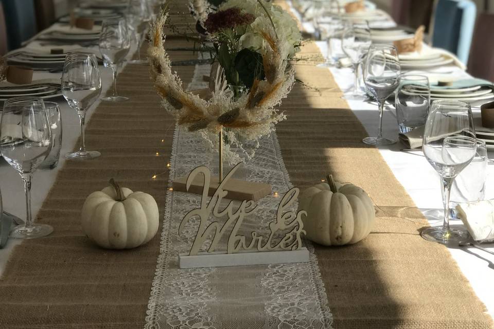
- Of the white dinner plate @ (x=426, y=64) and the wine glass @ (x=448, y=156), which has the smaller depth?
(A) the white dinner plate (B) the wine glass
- B
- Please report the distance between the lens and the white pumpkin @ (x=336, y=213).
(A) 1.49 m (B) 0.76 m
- A
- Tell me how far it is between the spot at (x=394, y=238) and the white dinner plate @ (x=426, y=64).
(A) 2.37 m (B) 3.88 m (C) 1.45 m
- C
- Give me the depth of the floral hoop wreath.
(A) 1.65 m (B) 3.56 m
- A
